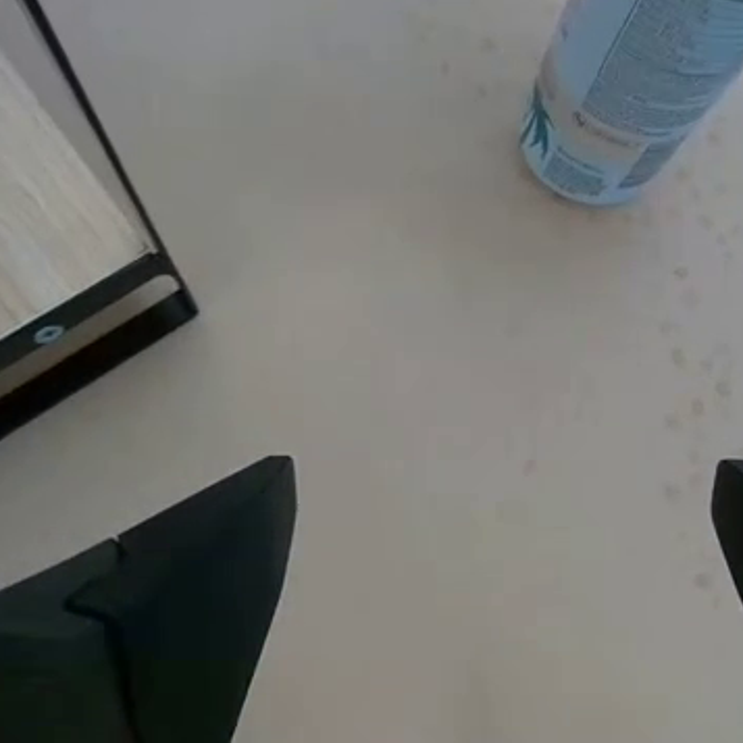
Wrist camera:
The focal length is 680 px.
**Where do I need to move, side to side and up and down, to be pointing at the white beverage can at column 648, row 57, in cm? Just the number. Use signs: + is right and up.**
4.3, 7.1

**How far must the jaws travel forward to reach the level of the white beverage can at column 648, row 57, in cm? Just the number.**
10.1

